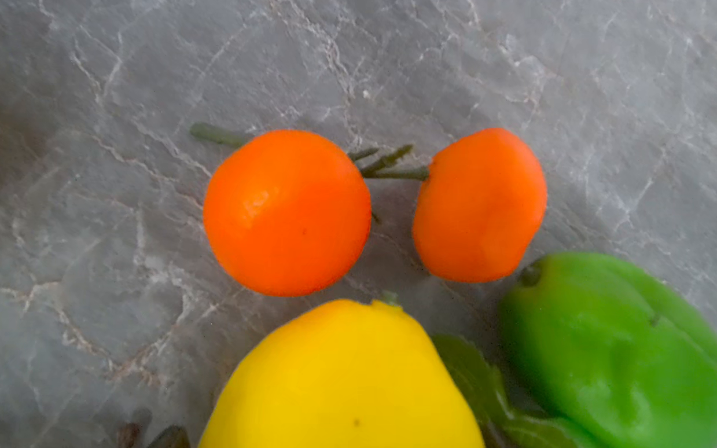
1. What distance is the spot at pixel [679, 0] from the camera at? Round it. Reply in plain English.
I'd estimate 20 centimetres.
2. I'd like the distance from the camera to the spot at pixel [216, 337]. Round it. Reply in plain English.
Maybe 11 centimetres.
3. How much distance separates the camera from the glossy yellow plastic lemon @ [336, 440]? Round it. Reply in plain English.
Looks like 7 centimetres.
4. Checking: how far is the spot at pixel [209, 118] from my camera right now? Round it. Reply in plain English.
That's 12 centimetres.
